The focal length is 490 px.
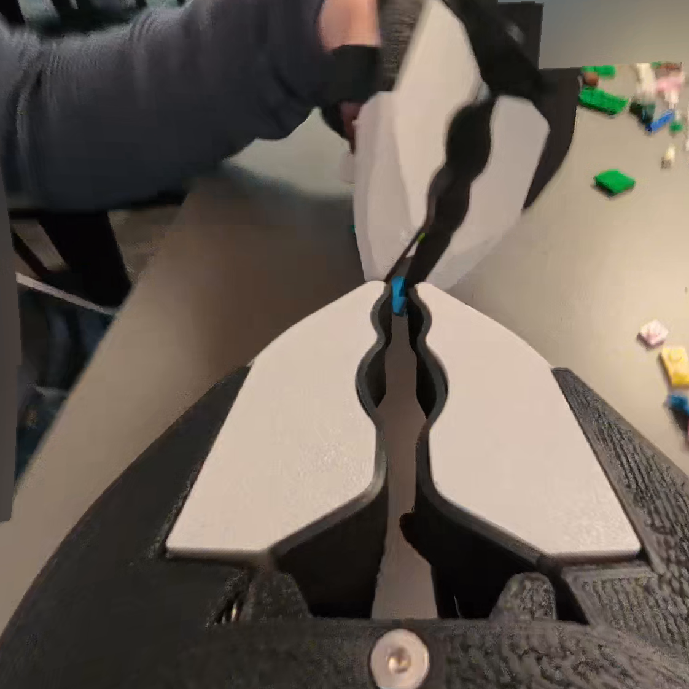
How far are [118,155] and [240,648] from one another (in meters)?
0.32

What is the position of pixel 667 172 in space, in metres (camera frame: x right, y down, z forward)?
(0.185, -0.099, 0.256)

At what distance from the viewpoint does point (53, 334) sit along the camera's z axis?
0.38 metres

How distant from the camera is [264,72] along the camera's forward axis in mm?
247

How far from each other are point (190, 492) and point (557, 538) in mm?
51

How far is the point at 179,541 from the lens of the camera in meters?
0.07

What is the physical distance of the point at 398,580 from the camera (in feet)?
0.53

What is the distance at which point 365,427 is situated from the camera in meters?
0.08

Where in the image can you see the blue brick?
[397,298]

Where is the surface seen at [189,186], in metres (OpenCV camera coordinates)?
(-0.097, -0.105, 0.330)

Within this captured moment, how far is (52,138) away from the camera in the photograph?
30.9 cm

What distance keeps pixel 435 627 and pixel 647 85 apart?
0.38 m

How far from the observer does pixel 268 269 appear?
0.869ft

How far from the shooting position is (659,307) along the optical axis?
0.20 meters

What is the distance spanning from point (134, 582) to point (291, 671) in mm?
24
